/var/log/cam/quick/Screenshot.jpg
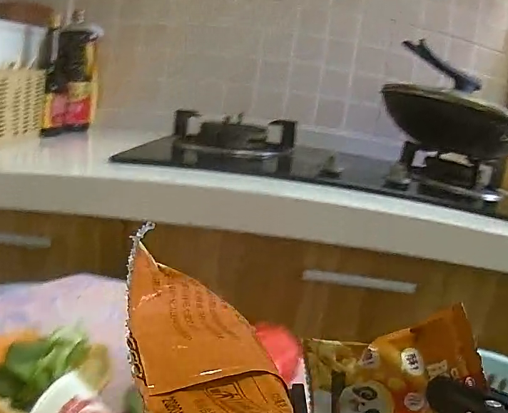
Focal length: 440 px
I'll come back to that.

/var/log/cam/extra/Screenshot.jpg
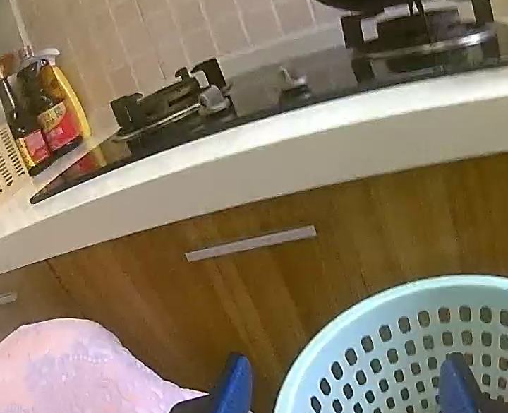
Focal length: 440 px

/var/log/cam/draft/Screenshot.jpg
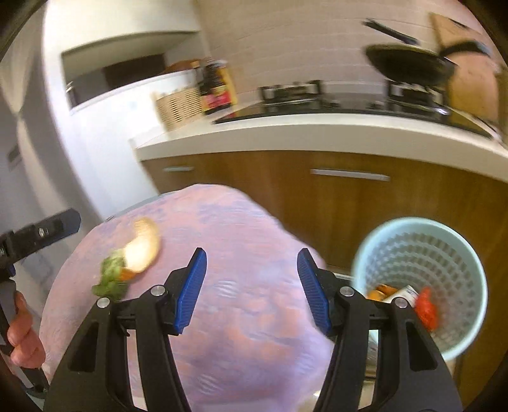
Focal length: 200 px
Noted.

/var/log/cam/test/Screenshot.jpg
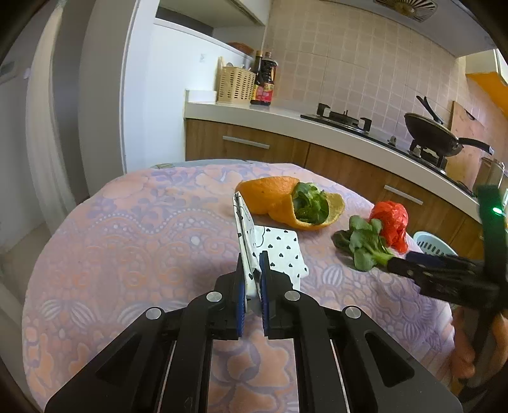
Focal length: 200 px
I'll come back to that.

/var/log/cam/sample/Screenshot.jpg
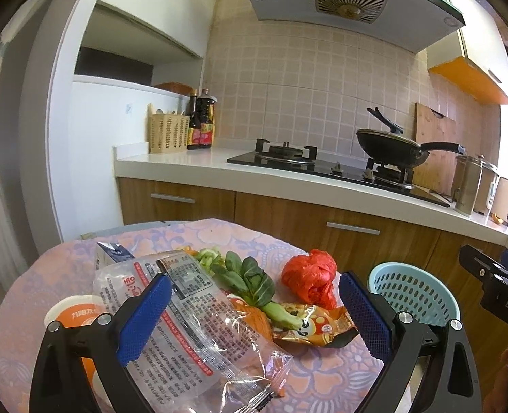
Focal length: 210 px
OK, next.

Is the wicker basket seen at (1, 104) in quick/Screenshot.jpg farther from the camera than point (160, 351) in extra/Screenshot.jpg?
Yes

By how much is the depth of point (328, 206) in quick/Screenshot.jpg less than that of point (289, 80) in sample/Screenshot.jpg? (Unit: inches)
15.0

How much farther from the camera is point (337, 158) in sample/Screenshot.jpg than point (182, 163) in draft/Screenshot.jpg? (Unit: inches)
15.8

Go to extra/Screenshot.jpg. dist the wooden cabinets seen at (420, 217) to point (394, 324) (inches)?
4.2

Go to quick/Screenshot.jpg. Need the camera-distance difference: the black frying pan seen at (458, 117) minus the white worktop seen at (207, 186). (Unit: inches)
6.2

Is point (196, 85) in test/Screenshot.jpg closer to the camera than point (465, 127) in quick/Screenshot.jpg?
Yes

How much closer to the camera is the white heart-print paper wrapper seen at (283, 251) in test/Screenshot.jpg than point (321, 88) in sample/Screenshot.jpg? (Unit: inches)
28.3

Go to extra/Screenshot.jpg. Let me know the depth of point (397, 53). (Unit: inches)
19.7

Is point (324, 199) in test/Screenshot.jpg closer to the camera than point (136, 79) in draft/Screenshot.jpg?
Yes

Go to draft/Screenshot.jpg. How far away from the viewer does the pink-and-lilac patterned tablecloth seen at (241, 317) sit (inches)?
7.1

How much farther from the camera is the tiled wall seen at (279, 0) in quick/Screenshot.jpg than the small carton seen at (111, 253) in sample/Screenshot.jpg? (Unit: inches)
31.5

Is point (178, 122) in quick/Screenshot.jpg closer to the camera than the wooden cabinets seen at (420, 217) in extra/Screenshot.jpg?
No

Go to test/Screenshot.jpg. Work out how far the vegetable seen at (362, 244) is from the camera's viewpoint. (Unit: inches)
8.2

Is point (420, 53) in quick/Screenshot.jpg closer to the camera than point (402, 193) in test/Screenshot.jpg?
No

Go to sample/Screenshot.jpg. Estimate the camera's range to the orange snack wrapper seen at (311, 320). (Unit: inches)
8.2

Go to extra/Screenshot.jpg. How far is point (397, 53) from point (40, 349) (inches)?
21.5

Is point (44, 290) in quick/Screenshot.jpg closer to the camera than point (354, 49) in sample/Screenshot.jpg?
Yes

